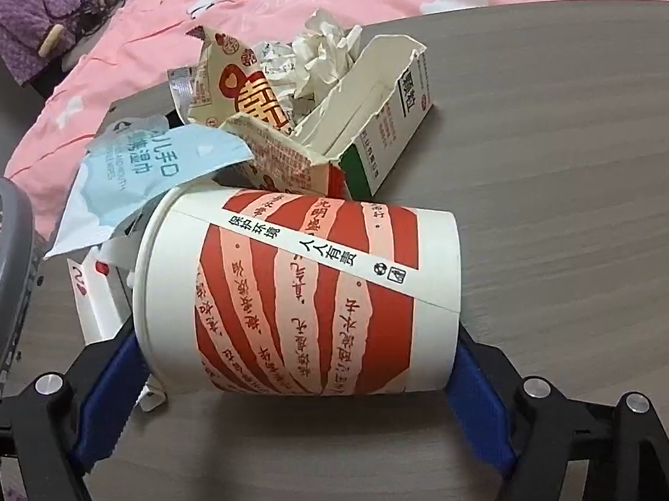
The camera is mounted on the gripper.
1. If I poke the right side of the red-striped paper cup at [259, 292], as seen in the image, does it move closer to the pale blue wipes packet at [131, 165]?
Yes.
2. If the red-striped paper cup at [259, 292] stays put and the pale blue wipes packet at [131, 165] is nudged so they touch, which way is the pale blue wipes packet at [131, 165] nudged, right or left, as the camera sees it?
Right.
